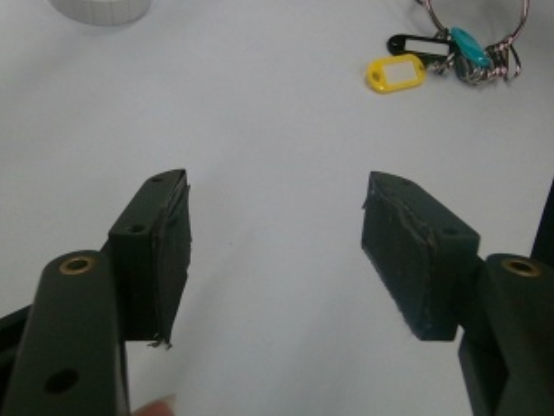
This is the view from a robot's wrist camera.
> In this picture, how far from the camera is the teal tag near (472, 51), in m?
Depth: 0.253 m.
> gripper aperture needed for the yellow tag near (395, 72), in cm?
roughly 2.2 cm
